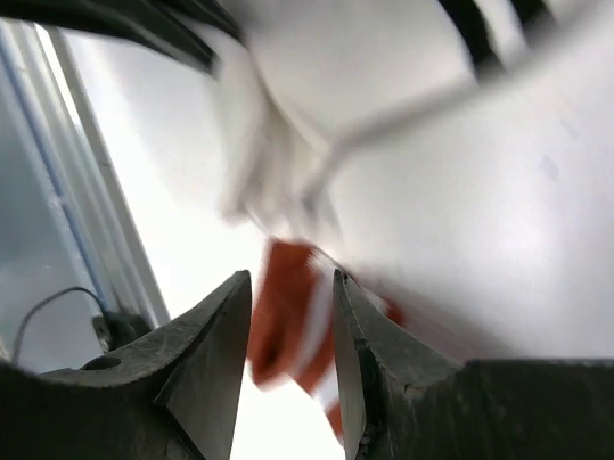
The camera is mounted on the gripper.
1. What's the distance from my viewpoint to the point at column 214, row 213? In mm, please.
about 204 mm
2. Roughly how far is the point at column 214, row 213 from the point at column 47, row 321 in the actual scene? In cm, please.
about 33.4 cm
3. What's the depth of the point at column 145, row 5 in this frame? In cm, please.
about 12.0 cm
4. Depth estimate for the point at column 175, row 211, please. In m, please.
about 0.223 m
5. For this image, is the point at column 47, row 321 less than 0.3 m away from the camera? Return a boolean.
false
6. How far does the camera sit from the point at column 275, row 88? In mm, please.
about 155 mm
